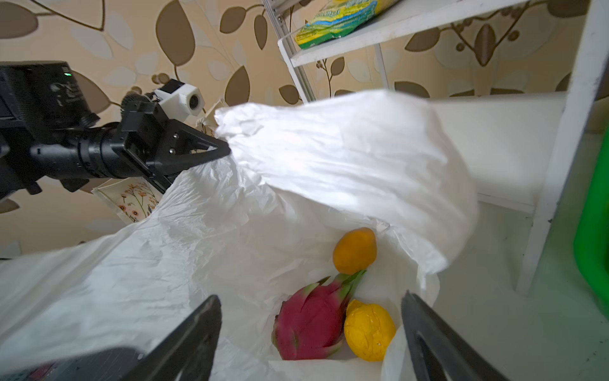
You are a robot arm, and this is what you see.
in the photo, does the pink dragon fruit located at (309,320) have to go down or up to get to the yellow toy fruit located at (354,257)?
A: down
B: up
B
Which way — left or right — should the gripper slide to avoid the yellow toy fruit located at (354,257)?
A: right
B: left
B
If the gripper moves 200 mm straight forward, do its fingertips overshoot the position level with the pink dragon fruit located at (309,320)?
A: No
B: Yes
B
